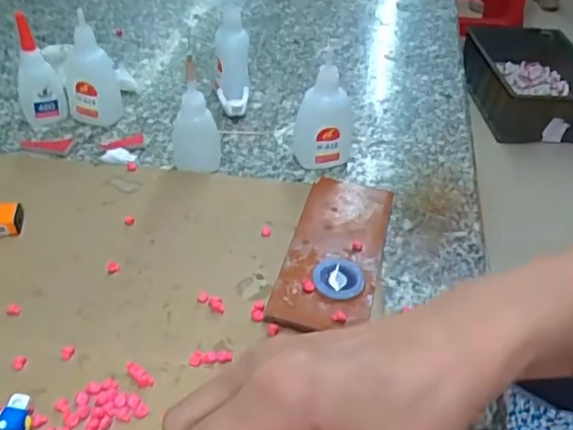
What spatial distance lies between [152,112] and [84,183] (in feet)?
0.36

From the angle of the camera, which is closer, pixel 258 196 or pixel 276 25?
pixel 258 196

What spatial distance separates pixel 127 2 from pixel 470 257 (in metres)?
0.52

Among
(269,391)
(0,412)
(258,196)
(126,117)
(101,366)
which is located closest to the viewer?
(269,391)

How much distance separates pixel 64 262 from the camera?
0.36 metres

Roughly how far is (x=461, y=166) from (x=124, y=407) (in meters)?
0.31

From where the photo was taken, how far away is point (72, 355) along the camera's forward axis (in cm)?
30.7

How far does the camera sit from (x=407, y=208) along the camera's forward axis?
1.358ft

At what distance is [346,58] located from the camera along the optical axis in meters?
0.59

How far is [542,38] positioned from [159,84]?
6.415 feet

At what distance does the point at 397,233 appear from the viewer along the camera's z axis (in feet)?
1.29

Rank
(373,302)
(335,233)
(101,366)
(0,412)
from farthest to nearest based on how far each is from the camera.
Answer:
(335,233) > (373,302) > (101,366) > (0,412)

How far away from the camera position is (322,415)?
0.651 feet

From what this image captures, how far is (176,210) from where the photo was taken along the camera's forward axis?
1.293ft

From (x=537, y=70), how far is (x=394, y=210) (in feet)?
6.26

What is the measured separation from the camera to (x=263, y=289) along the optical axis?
1.137 ft

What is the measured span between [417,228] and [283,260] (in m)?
0.10

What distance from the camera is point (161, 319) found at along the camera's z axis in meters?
0.33

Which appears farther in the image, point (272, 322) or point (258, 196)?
point (258, 196)

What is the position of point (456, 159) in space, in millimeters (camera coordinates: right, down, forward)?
(137, -45, 465)

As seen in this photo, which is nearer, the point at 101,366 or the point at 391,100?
the point at 101,366

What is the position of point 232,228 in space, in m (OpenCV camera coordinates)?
(-0.036, 0.009, 0.386)

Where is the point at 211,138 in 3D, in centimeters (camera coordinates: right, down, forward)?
(-5.5, -5.6, 42.2)
